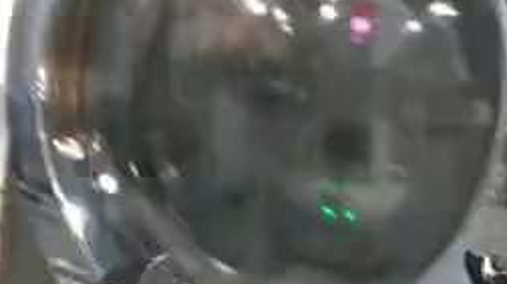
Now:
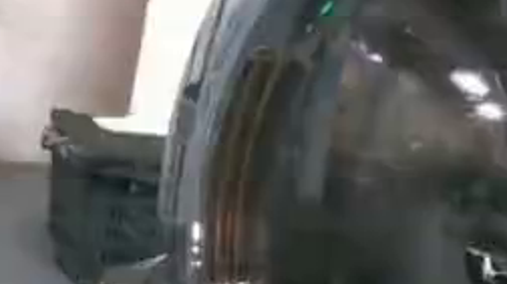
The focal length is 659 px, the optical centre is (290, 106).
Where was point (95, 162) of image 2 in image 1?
out of view
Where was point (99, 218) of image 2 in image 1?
out of view
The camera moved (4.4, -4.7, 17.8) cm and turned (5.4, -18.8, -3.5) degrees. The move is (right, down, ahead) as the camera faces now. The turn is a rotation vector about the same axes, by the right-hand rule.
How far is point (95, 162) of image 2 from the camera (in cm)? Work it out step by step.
In image 1: out of view, so can't triangulate
Depth ≈ 164.2 cm
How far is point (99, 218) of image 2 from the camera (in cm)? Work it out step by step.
In image 1: out of view, so can't triangulate
Depth ≈ 167.7 cm
